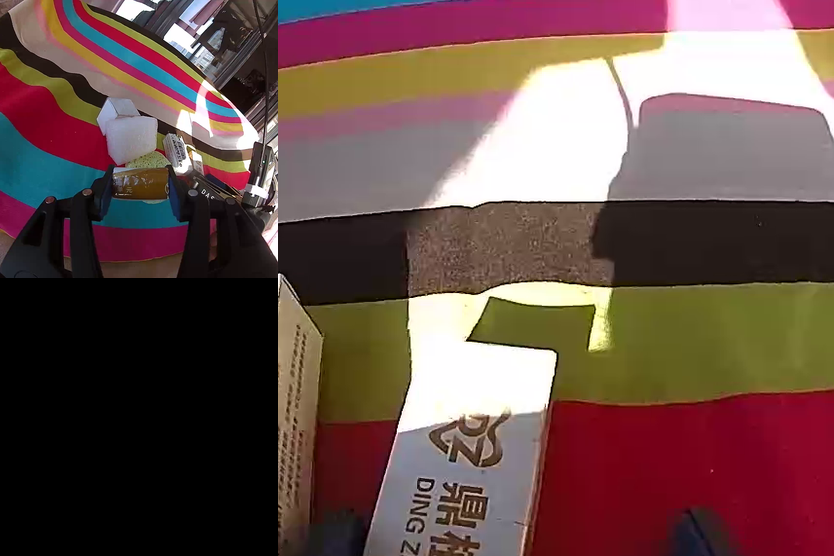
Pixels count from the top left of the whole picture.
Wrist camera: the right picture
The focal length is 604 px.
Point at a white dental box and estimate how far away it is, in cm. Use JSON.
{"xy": [454, 530], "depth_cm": 10.7}
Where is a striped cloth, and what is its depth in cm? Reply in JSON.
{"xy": [819, 482], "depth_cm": 12.9}
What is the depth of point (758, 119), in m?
0.23
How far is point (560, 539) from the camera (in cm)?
12.2
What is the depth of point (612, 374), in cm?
15.2
